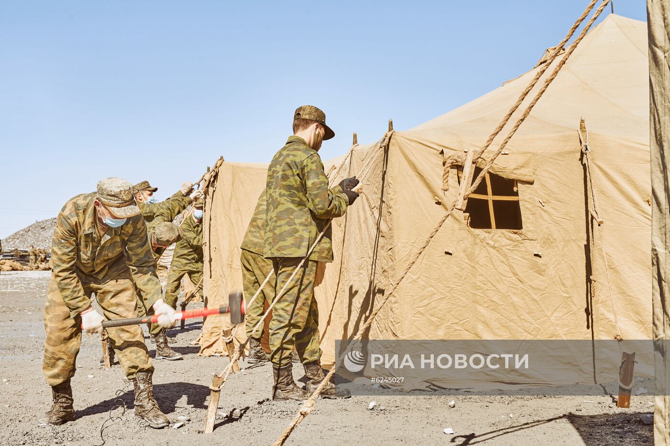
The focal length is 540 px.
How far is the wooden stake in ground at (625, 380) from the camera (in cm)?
362.1
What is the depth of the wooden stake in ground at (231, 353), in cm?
485.2
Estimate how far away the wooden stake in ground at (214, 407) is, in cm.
333.8
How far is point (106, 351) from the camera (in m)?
5.36
